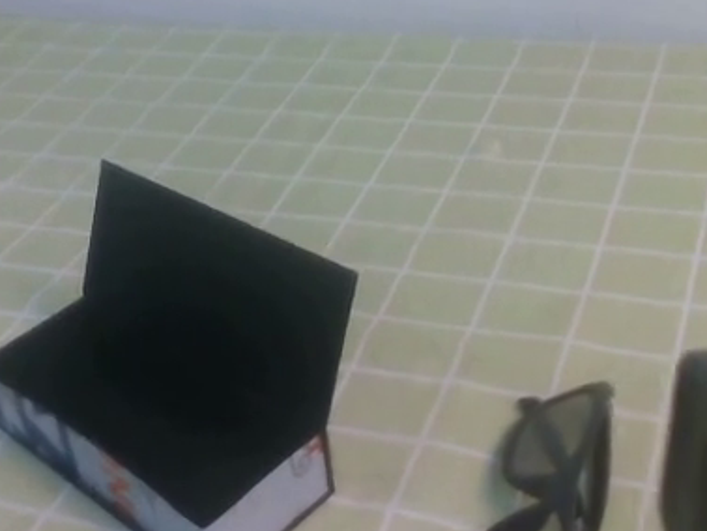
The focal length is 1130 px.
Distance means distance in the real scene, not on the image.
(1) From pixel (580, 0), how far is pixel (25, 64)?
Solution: I'd say 44.1 centimeters.
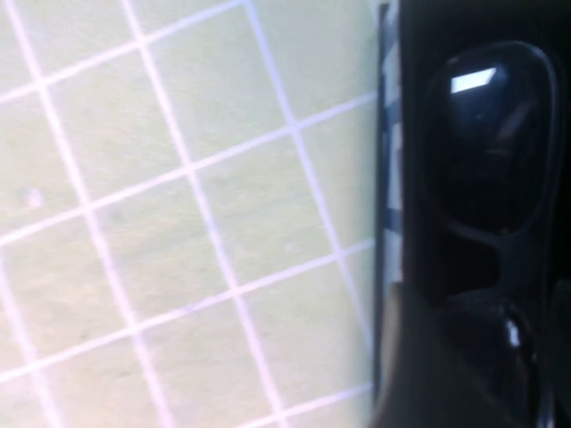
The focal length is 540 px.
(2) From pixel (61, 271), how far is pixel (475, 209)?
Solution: I'd say 14.4 centimeters.
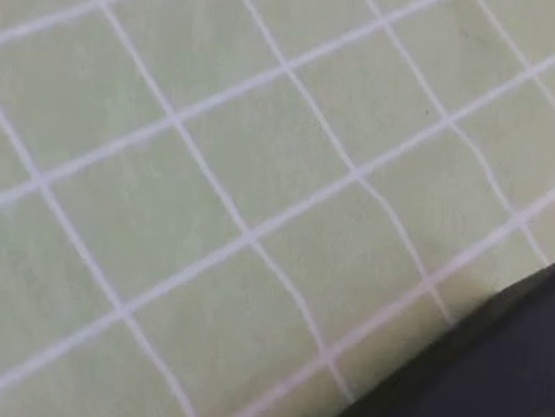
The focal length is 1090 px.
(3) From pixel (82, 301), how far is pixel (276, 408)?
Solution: I'd say 5.8 centimeters.
